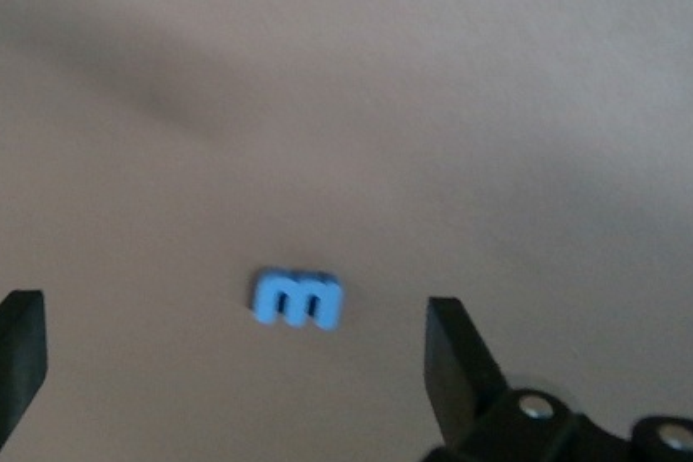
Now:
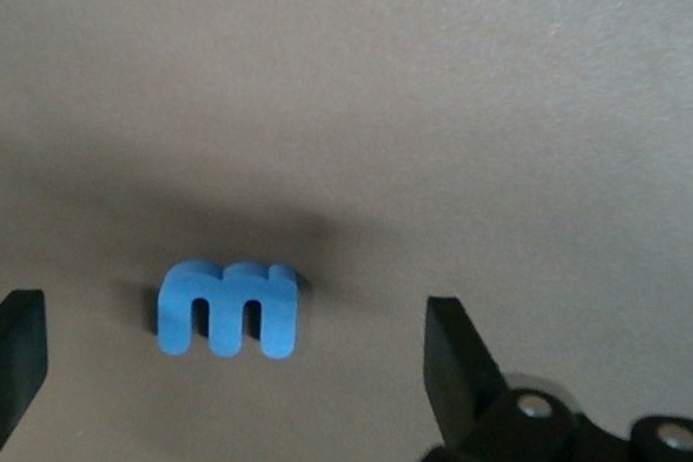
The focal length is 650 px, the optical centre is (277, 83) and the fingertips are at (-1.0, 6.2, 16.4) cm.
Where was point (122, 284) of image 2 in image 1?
[235, 279]
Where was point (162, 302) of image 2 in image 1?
[259, 292]
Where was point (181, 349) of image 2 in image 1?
[269, 320]
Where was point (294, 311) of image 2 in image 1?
[338, 302]
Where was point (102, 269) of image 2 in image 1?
[223, 270]
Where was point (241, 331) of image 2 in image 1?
[305, 312]
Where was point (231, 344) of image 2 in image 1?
[298, 320]
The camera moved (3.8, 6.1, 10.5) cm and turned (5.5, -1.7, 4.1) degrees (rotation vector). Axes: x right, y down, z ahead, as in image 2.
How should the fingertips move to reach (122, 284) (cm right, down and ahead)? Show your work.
In image 1: (235, 279)
Lens distortion: small
Without the rotation = (235, 279) rotated by (-5.5, 1.7, -4.1) degrees = (270, 351)
Disparity in x = 270 - 122 = 148 px
Pixels from centre = 270 - 277 = -7 px
Depth = (focal length × move right - pixels from centre × move ahead) / disparity = (650 × 3.8 - (-7) × 10.5) / 148 = (2470 - (-73.5)) / 148 = 2543.5 / 148 = 17.2 cm
Right of the camera = (x - centre x) × depth / focal length = (122 - 277) × 17.2 / 650 = -4.1 cm
Down from the camera = (y - centre y) × depth / focal length = (284 - 83) × 17.2 / 650 = 5.3 cm
Offset = (right, down, depth) - fingertips = (-4.1, 5.3, 17.2) - (-1.0, 6.2, 16.4) = (-3.1, -0.9, 0.8) cm
Would closing now pinch that exact spot? maybe
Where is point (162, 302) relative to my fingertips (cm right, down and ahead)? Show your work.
In image 1: (259, 292)
Lens distortion: small
Without the rotation = (259, 292) rotated by (-5.5, 1.7, -4.1) degrees = (296, 363)
Disparity in x = 296 - 162 = 134 px
Pixels from centre = 296 - 277 = 19 px
Depth = (focal length × move right - pixels from centre × move ahead) / disparity = (650 × 3.8 - 19 × 10.5) / 134 = (2470 - 199.5) / 134 = 2270.5 / 134 = 16.9 cm
Right of the camera = (x - centre x) × depth / focal length = (162 - 277) × 16.9 / 650 = -3.0 cm
Down from the camera = (y - centre y) × depth / focal length = (302 - 83) × 16.9 / 650 = 5.7 cm
Offset = (right, down, depth) - fingertips = (-3.0, 5.7, 16.9) - (-1.0, 6.2, 16.4) = (-2.0, -0.5, 0.5) cm
Would closing now pinch that exact spot? maybe
